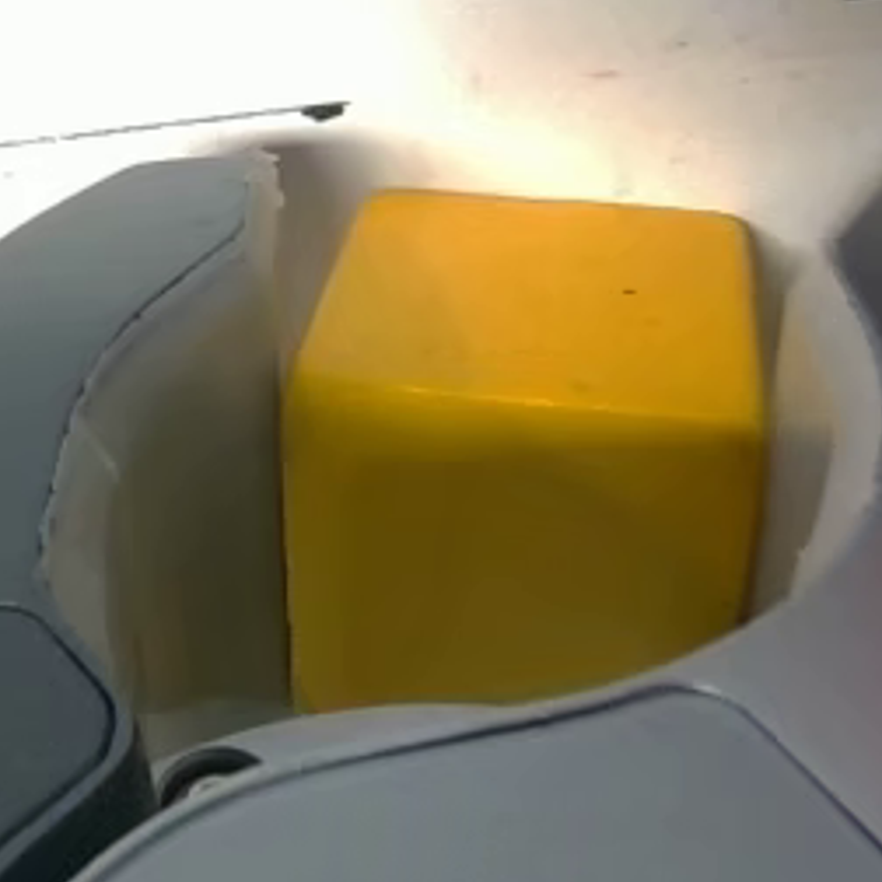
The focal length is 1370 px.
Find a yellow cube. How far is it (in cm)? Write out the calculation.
Pixel: (526, 390)
Endpoints: (285, 451), (761, 451)
Size in the image = 761 - 285 = 476 px
Physical size ≈ 4.0 cm
Distance from the camera = focal length × physical size / size in the image = 1370 × 4.0 / 476 = 11.5 cm
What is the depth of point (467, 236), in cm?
13.8
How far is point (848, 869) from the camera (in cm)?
5.5
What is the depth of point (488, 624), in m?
0.122
